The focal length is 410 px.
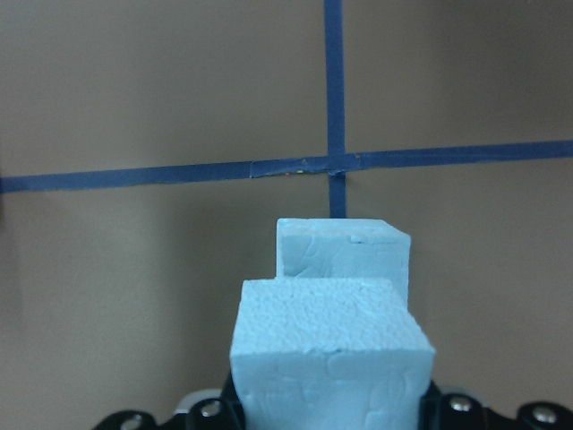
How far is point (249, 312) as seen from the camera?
5.50 inches

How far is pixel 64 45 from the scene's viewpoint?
0.750 ft

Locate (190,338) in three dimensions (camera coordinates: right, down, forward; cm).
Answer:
(-6.1, 7.5, 25.1)

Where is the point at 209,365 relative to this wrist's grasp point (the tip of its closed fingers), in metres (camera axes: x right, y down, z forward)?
(-0.061, 0.034, 0.093)

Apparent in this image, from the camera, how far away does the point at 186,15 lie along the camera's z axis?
228 millimetres

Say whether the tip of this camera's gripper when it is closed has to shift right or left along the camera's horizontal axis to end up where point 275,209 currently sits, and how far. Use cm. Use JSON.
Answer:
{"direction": "left", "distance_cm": 2.1}

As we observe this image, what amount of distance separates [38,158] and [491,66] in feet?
0.859

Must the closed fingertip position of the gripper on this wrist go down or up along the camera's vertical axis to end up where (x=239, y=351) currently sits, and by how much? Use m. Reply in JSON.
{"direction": "up", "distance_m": 0.018}

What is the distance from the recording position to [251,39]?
0.230m

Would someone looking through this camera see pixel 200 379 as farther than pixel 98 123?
Yes

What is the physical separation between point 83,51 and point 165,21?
48mm

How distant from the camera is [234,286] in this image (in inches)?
9.73

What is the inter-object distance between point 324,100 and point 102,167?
5.22 inches

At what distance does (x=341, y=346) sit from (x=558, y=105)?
7.96 inches

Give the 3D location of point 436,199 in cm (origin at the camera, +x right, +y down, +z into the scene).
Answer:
(8.5, -0.9, 24.1)

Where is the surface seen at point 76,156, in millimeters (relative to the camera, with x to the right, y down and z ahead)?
(-122, -33, 237)

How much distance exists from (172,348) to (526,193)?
230 millimetres

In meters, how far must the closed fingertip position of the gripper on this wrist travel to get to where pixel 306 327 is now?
0.034

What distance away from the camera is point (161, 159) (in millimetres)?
237

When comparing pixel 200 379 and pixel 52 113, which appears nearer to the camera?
pixel 52 113

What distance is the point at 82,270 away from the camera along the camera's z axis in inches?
9.65

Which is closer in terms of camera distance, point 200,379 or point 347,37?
point 347,37

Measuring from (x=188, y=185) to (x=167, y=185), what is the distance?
0.039ft

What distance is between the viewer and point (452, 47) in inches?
9.09

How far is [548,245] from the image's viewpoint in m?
0.245
